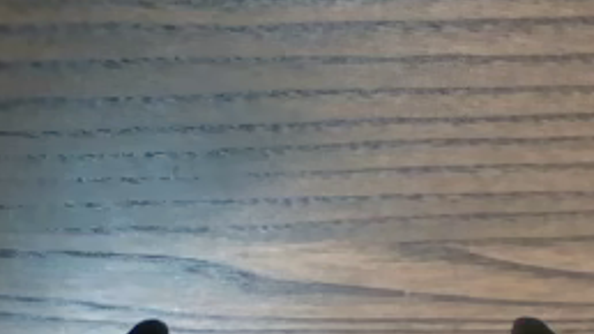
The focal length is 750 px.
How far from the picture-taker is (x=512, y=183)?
184mm

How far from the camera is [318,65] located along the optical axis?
15.8cm

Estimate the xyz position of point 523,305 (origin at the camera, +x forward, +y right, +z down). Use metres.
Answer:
(0.206, 0.062, 0.037)

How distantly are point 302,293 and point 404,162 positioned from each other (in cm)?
4.2

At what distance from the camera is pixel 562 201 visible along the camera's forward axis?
191mm

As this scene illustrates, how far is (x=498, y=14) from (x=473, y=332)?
9.1 cm

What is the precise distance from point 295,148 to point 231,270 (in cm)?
3.5

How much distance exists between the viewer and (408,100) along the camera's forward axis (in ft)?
0.547

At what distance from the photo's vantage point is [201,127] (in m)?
0.160

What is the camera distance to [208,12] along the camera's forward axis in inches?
5.81

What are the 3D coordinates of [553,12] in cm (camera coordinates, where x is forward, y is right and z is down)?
(16.3, 5.7, -3.5)

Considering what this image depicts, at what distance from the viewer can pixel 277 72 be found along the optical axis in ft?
0.516

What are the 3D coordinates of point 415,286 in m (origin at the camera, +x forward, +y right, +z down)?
(0.195, 0.031, 0.030)

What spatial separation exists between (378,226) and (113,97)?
0.070m

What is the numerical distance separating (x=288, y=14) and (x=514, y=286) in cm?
10.0

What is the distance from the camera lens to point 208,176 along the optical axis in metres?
0.166

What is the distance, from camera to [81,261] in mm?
170
